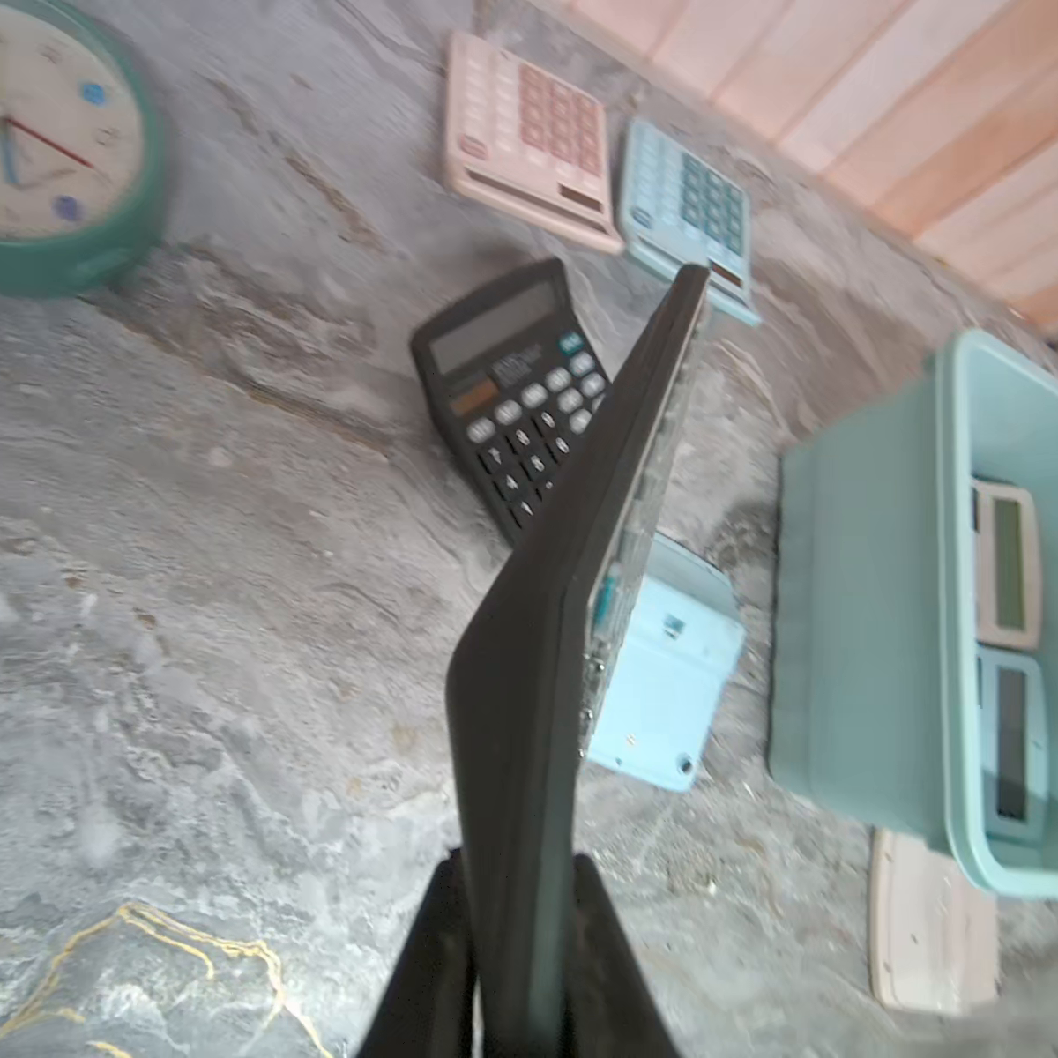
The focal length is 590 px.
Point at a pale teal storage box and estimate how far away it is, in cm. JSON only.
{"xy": [872, 711], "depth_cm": 34.1}
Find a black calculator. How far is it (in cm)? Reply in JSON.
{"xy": [507, 365], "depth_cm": 34.8}
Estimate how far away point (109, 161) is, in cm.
26.9
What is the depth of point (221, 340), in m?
0.311
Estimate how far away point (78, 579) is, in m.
0.270
